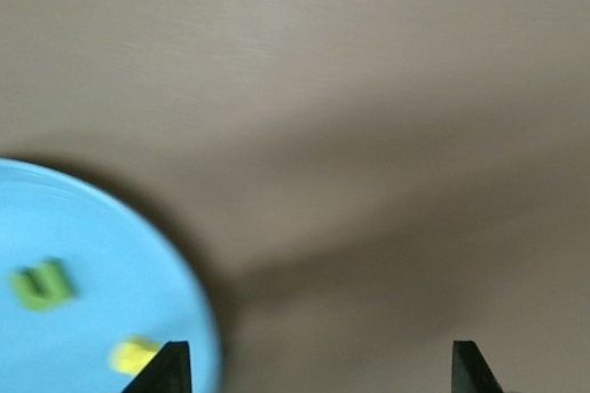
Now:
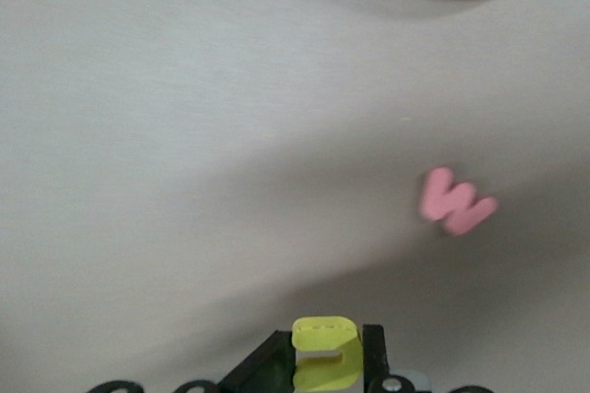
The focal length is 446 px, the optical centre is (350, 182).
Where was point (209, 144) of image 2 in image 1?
[449, 53]
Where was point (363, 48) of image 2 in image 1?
out of view
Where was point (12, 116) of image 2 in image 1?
[274, 23]
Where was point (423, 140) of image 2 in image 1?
out of view
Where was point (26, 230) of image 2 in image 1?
[279, 133]
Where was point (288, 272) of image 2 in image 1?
[509, 175]
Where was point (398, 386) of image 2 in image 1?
on the gripper
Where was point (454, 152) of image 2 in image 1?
out of view
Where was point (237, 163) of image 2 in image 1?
[474, 71]
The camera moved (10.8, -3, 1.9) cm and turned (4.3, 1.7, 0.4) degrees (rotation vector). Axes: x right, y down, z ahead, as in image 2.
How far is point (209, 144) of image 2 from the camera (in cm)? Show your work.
Same point in image 1: (449, 53)
Lens distortion: small
With the camera's turn undone = (449, 53) rotated by (-4.3, -1.7, -0.4) degrees = (433, 89)
Shift in x = 433 - 209 = 224 px
Pixels from centre = 433 - 350 = 83 px
Depth = (focal length * move right - pixels from centre * move ahead) / shift = (446 * 10.8 - 83 * 1.9) / 224 = (4816.8 - 157.7) / 224 = 4659.1 / 224 = 20.8 cm
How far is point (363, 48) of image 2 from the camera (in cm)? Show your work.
Same point in image 1: out of view, so can't triangulate
Estimated depth ≈ 20.5 cm
